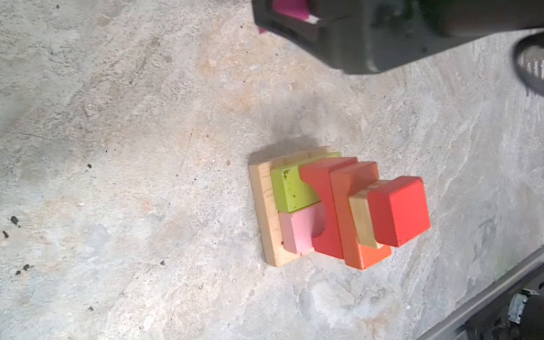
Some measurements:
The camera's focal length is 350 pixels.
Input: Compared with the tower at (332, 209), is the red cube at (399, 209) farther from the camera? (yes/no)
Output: no
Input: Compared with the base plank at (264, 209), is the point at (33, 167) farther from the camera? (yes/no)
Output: no
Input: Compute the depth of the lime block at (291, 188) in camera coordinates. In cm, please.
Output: 26.0
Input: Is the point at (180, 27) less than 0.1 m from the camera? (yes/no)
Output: no
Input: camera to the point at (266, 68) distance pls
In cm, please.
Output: 28.2
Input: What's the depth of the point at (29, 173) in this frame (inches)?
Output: 7.3
